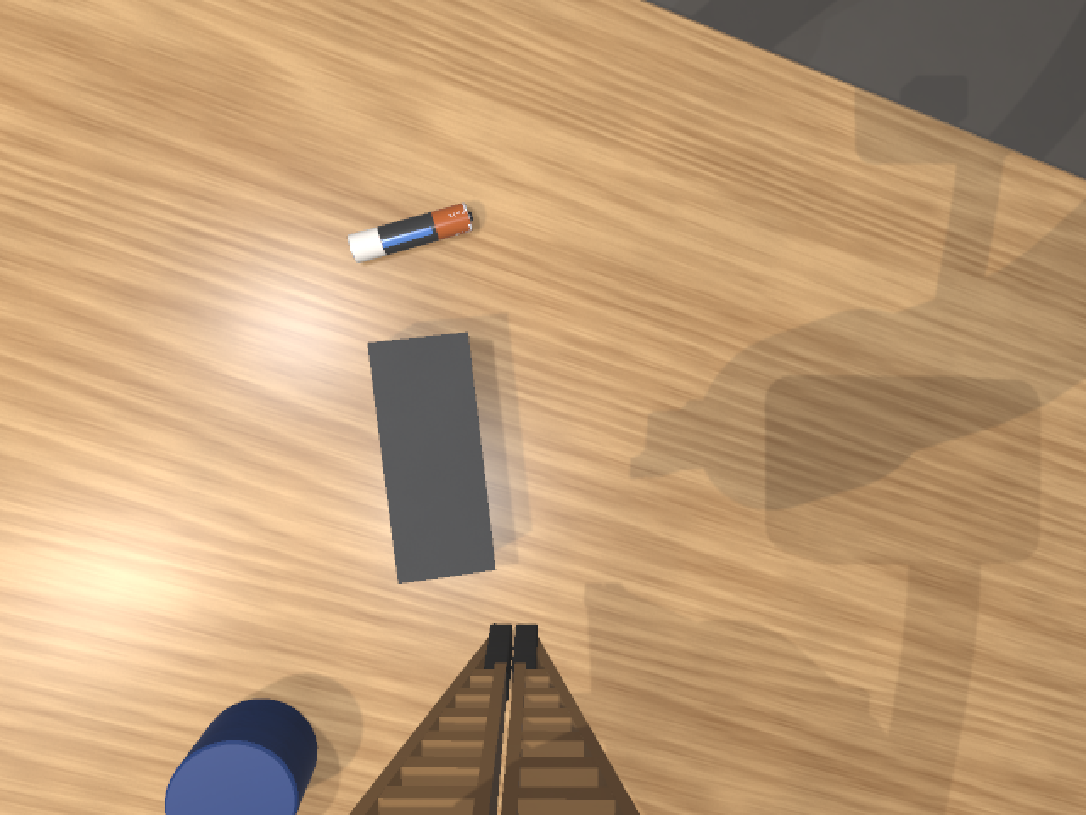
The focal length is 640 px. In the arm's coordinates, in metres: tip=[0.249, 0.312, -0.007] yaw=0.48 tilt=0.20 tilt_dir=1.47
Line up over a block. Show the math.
Block: at (431, 457)
Spot straight below the gripper: (500, 544)
Error right in the image ≈ -0.024 m
Error up in the image ≈ 0.038 m
Image right, in the arm's axes = (cos(yaw), sin(yaw)) = (cos(0.48), sin(0.48)) = (0.887, 0.462)
Image up, in the arm's axes = (-sin(yaw), cos(yaw)) = (-0.462, 0.887)
Move = error right · image right + error up · image up = -0.024 · (0.887, 0.462) + 0.038 · (-0.462, 0.887) = (-0.039, 0.023) m
New position = tip + move = (0.249, 0.312) + (-0.039, 0.023) = (0.210, 0.335) m
Length of the move = √((-0.039)² + 0.023²) = 0.045 m
Lined up already (within 0.02 m)? 0.045 ≥ 0.02, so no
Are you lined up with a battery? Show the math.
Battery: at (409, 233)
Spot straight below the gripper: (500, 544)
Error right in the image ≈ -0.033 m
Error up in the image ≈ 0.117 m
Image right, in the arm's axes = (cos(yaw), sin(yaw)) = (cos(0.48), sin(0.48)) = (0.887, 0.462)
Image up, in the arm's axes = (-sin(yaw), cos(yaw)) = (-0.462, 0.887)
Move = error right · image right + error up · image up = -0.033 · (0.887, 0.462) + 0.117 · (-0.462, 0.887) = (-0.083, 0.089) m
New position = tip + move = (0.249, 0.312) + (-0.083, 0.089) = (0.166, 0.401) m
Length of the move = √((-0.083)² + 0.089²) = 0.122 m
Lined up (within 0.02 m)? 0.122 ≥ 0.02, so no
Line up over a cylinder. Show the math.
Cylinder: at (246, 763)
Spot straight below the gripper: (500, 544)
Error right in the image ≈ -0.086 m
Error up in the image ≈ -0.063 m
Image right, in the arm's axes = (cos(yaw), sin(yaw)) = (cos(0.48), sin(0.48)) = (0.887, 0.462)
Image up, in the arm's axes = (-sin(yaw), cos(yaw)) = (-0.462, 0.887)
Move = error right · image right + error up · image up = -0.086 · (0.887, 0.462) + (-0.063) · (-0.462, 0.887) = (-0.047, -0.096) m
New position = tip + move = (0.249, 0.312) + (-0.047, -0.096) = (0.202, 0.216) m
Length of the move = √((-0.047)² + (-0.096)²) = 0.107 m
Lined up already (within 0.02 m)? 0.107 ≥ 0.02, so no
